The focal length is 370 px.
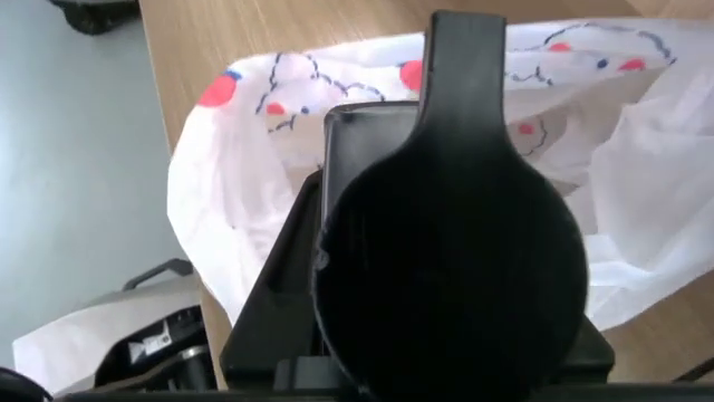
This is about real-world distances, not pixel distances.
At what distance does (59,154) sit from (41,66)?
440 millimetres

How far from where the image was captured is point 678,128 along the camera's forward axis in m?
0.176

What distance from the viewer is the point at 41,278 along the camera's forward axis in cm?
102.4

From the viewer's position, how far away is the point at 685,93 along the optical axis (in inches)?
6.89

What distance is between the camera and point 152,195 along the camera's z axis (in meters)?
1.112

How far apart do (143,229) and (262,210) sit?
99.1 centimetres

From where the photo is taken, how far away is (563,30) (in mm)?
201

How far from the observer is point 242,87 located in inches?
8.54

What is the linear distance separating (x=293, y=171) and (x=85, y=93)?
142.1 centimetres

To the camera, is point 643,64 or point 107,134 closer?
point 643,64

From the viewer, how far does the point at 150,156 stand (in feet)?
3.841

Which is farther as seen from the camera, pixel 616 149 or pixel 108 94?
pixel 108 94

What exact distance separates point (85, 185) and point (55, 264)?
0.822 feet

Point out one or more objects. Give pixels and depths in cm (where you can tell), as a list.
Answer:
- dark box [351, 156]
- bag [279, 91]: 22.9 cm

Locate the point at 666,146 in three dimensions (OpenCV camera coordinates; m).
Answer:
(0.154, -0.026, 0.177)

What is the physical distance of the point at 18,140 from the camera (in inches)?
48.16

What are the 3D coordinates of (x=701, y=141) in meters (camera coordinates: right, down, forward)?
(0.167, -0.028, 0.172)

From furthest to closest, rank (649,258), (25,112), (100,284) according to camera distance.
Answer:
1. (25,112)
2. (100,284)
3. (649,258)
